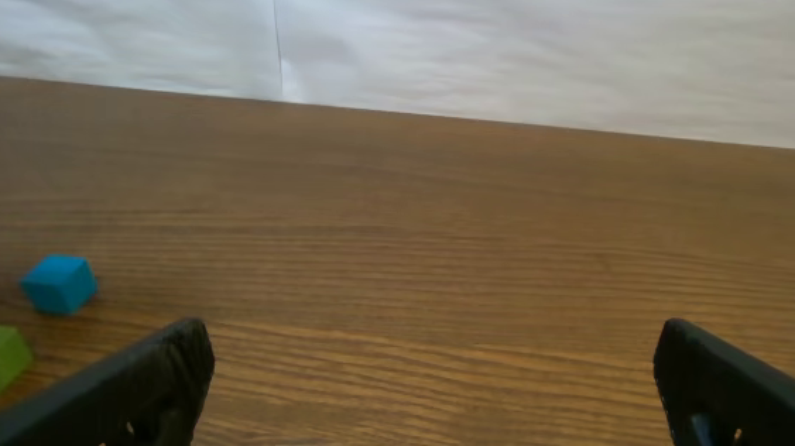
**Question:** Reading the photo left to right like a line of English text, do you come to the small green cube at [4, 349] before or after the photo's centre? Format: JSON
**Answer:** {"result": "before"}

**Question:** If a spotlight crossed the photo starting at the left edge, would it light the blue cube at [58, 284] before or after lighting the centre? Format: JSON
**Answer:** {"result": "before"}

